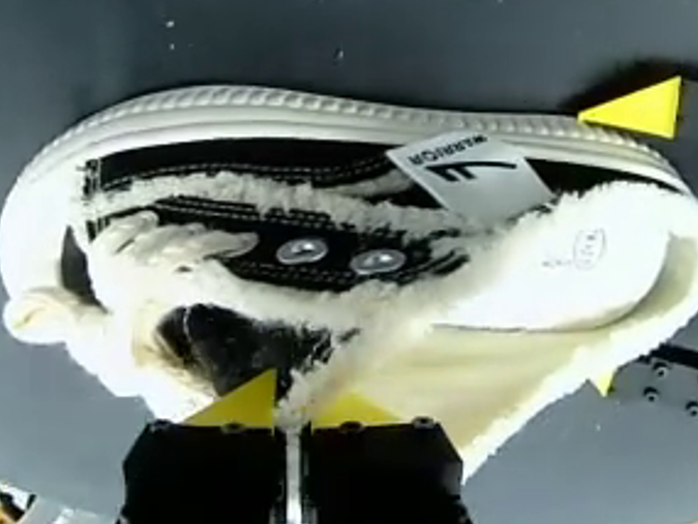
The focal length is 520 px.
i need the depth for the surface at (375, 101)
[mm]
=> The surface at (375, 101) sits about 171 millimeters away.
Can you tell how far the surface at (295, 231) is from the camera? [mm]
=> Looks like 129 millimeters.
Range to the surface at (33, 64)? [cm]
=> The camera is 17.3 centimeters from the surface at (33, 64).
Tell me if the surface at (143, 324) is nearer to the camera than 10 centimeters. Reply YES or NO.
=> NO
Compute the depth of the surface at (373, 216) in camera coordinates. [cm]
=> Depth: 12.8 centimeters.
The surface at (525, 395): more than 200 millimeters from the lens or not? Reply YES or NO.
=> NO
